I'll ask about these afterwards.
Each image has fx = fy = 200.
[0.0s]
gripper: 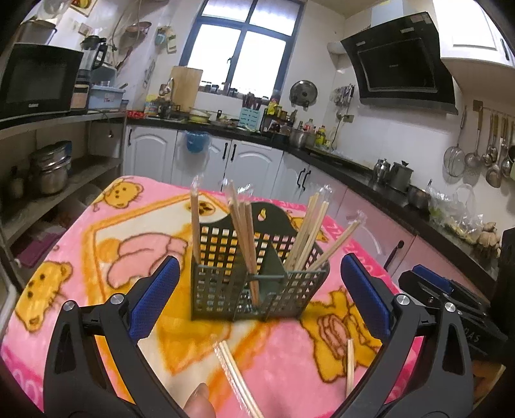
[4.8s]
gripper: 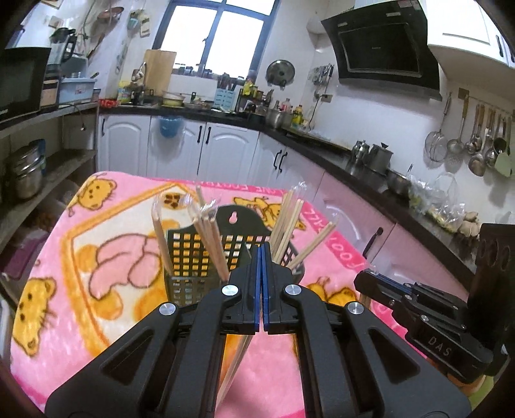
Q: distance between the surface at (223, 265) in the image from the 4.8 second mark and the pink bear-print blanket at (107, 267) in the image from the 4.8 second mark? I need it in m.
0.245
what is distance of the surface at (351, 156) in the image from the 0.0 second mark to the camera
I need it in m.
1.489
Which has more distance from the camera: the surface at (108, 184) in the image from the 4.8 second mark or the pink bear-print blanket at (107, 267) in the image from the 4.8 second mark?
surface at (108, 184) in the image from the 4.8 second mark
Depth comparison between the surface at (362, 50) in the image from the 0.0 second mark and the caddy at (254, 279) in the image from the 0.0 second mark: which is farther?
surface at (362, 50) in the image from the 0.0 second mark
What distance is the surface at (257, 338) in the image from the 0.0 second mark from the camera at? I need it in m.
0.232
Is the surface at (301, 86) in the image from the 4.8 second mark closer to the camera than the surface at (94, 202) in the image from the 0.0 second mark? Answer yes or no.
no
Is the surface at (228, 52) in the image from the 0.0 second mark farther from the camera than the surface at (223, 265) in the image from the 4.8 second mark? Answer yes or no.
yes
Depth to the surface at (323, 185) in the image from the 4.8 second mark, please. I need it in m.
0.787
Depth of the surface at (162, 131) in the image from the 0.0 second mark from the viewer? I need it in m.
1.249
